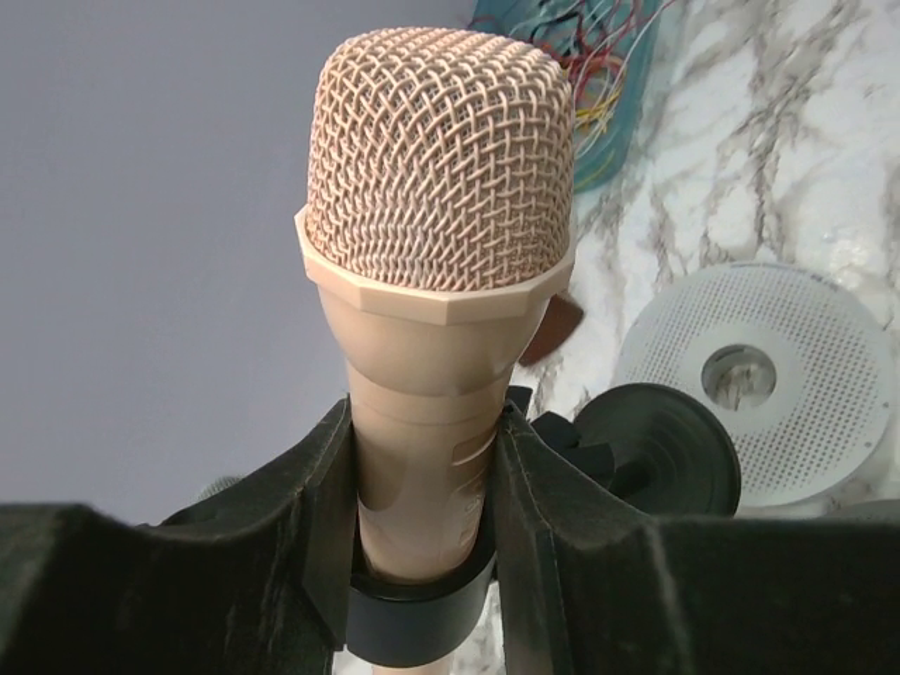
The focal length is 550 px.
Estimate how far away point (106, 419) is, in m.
0.516
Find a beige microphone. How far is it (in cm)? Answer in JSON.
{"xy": [432, 225], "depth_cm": 7.4}
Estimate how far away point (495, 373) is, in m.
0.093
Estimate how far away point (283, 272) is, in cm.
61.6
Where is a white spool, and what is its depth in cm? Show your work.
Pixel: (782, 324)
Endpoints: (675, 283), (861, 463)
Span in pixels = sqrt((861 - 675)**2 + (463 - 283)**2) = 259 px
Actual span ~ 19.3 cm
Distance from the camera = focal length * actual span / span in pixels = 550 * 19.3 / 259 = 41.0 cm
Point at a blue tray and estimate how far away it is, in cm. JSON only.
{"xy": [601, 162], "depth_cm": 60.8}
